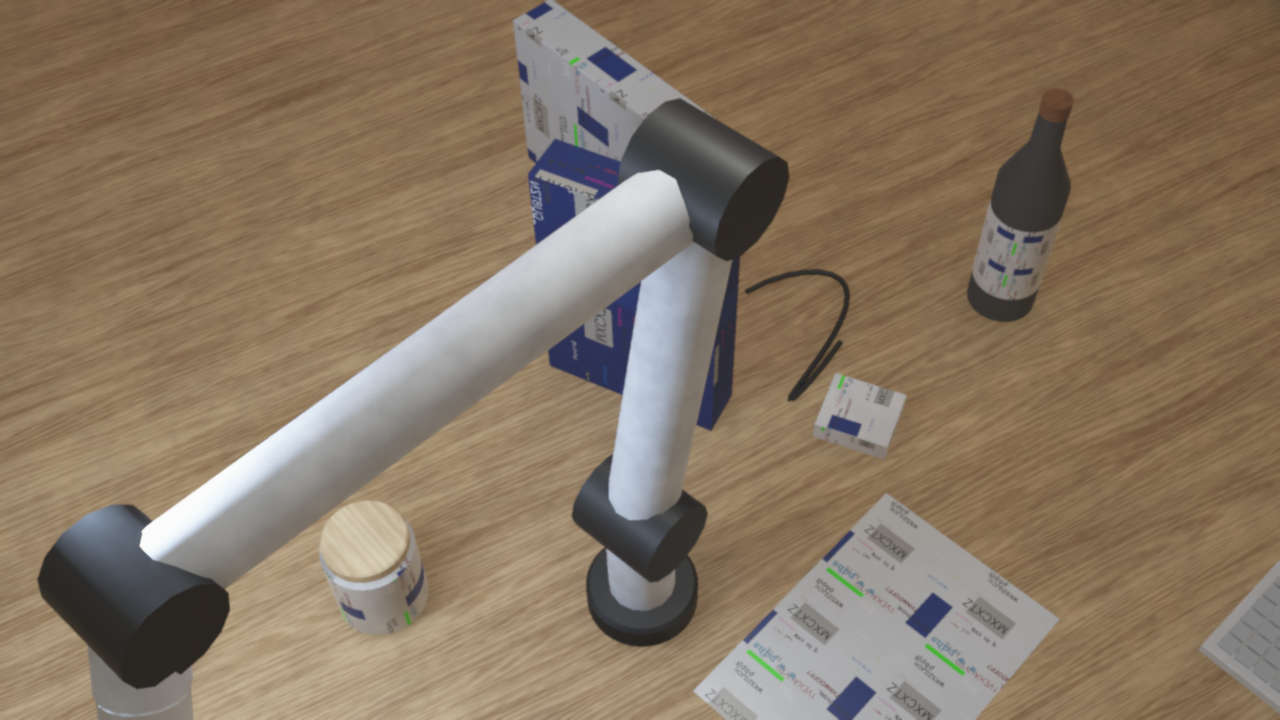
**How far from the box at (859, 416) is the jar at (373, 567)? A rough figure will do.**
Around 2 ft.

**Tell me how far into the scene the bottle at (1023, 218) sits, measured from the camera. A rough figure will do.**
Around 5 ft.

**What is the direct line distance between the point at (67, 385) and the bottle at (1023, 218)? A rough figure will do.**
Around 3 ft.

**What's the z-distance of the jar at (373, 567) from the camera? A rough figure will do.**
Around 4 ft.

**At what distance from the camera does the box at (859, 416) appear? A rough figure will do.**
Around 5 ft.

